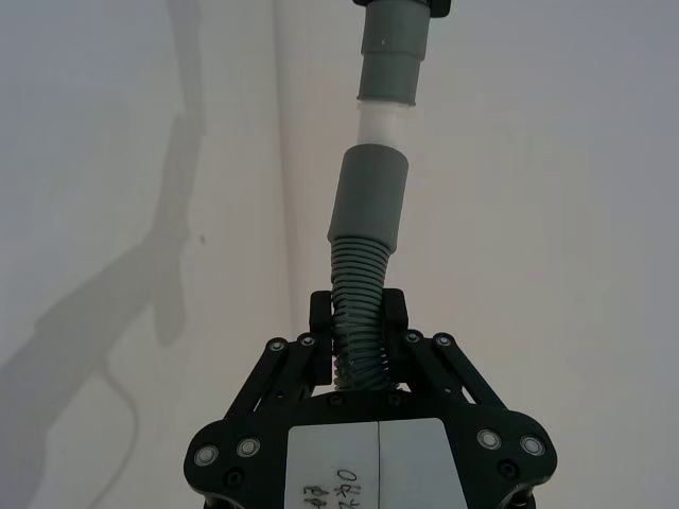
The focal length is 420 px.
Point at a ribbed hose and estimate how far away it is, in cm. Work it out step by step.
Pixel: (359, 259)
Opposite edges: (334, 314), (380, 313)
Size in the image = √((380 − 334)² + (314 − 313)²) = 46 px
True size ≈ 1.7 cm
Distance from the camera = focal length × true size ÷ size in the image = 420 × 1.7 ÷ 46 = 15.5 cm
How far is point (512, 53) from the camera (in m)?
0.411
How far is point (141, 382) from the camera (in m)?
0.212
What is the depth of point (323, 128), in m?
0.455
